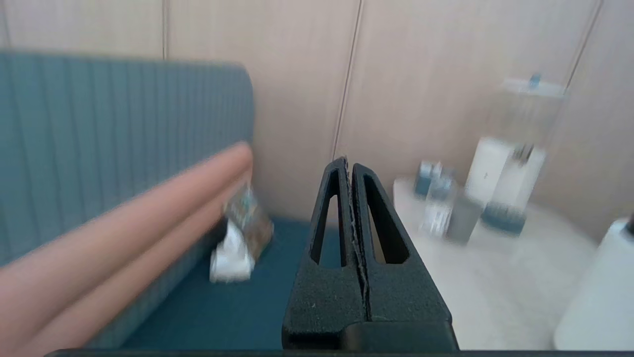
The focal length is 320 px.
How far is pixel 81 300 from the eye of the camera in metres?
0.623

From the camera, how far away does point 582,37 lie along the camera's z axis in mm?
1213

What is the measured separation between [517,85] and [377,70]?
1.700 feet

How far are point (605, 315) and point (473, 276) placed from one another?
29.3 cm

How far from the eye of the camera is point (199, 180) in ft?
3.201

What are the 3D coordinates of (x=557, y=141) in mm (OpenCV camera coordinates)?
(990, -175, 1340)

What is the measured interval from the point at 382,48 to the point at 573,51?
726mm

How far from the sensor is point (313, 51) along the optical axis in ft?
4.387

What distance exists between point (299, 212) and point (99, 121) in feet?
3.652

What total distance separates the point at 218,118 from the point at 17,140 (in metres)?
0.655

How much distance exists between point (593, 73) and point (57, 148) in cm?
168.9

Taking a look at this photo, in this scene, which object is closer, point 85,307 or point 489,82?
point 85,307

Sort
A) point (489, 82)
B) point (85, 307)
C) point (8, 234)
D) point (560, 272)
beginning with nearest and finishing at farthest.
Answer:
point (8, 234) → point (85, 307) → point (560, 272) → point (489, 82)

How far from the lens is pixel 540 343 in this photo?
57.6cm

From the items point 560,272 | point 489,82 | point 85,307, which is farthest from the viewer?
point 489,82

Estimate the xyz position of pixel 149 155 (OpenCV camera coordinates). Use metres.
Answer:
(-0.411, -0.065, 0.772)

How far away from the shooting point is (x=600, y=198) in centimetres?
140.6

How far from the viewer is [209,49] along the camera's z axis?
1.372m

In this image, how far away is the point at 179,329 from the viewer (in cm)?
87.9

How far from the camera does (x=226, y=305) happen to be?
0.988 m

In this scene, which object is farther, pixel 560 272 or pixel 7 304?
pixel 560 272

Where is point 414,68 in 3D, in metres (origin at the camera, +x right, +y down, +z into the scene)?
(0.384, -0.469, 1.319)
